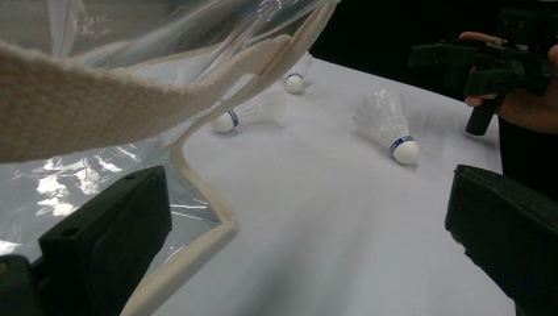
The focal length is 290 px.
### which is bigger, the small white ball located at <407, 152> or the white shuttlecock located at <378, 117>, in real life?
The white shuttlecock.

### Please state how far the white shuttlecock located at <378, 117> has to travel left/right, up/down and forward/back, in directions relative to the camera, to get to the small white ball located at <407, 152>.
0.9 inches to the right, then 1.5 inches down, then 0.9 inches back.

